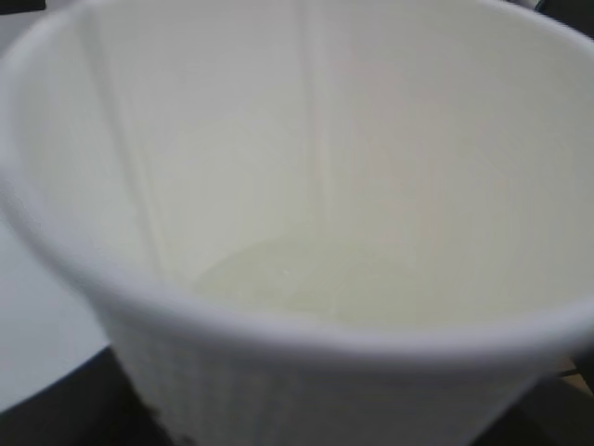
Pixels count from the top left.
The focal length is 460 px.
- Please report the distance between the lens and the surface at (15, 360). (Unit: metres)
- 0.263 m.
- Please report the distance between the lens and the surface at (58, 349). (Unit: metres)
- 0.270 m.
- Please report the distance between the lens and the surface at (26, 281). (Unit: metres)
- 0.311 m.
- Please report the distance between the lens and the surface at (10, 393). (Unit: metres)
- 0.247 m.
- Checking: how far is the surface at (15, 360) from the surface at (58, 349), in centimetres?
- 2.3 cm.
